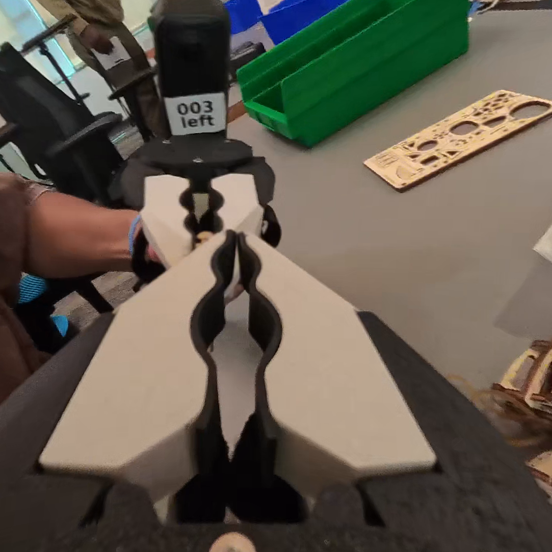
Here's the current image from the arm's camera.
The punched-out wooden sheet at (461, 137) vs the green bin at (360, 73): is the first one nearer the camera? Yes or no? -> Yes.
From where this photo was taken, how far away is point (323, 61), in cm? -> 52.5 cm.
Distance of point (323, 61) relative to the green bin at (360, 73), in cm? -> 5.9 cm.
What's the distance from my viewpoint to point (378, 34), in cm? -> 53.6 cm.
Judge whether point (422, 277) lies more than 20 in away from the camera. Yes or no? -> No.
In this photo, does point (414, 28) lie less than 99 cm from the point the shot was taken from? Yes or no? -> Yes.
